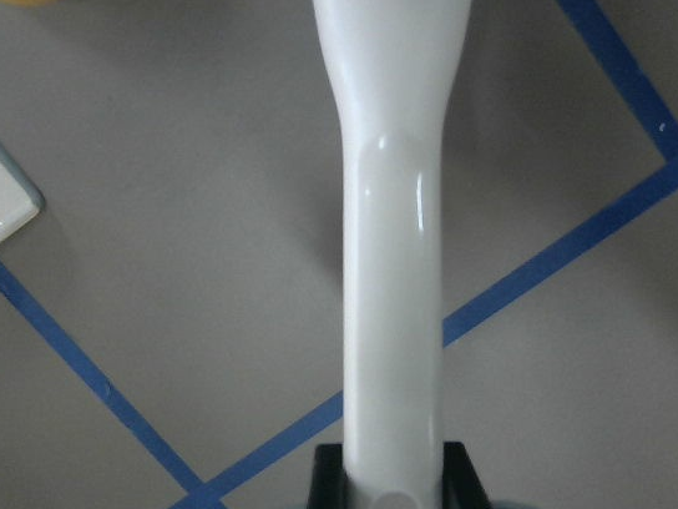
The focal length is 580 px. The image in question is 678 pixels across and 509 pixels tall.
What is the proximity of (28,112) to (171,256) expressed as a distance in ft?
0.252

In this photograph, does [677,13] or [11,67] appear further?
[11,67]

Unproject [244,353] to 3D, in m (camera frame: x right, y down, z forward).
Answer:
(-0.039, 0.041, 0.238)

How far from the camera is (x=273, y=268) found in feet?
0.746

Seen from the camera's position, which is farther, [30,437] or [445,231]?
[30,437]

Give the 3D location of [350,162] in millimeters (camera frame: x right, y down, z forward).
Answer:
(3, -21, 135)

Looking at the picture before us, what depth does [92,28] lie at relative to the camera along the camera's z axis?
21.4cm

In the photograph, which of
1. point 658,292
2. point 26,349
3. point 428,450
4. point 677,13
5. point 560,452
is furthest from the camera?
point 26,349

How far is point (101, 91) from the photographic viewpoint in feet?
0.720

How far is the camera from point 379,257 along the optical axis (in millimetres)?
129

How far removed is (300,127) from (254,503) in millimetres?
165

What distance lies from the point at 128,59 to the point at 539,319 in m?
0.182

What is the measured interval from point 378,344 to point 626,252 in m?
0.127

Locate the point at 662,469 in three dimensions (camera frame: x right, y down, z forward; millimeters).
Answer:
(130, 86, 226)

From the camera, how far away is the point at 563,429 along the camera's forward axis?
0.747 feet

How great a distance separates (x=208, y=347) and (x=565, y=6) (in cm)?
18.4

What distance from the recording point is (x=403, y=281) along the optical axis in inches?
5.05

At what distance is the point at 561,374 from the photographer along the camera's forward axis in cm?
22.2

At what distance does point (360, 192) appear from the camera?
13.2 centimetres

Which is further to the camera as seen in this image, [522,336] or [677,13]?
[522,336]

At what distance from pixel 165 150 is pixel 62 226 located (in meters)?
0.055

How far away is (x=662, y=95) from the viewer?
0.194m

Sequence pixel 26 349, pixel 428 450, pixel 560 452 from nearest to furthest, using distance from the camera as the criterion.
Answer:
pixel 428 450 < pixel 560 452 < pixel 26 349
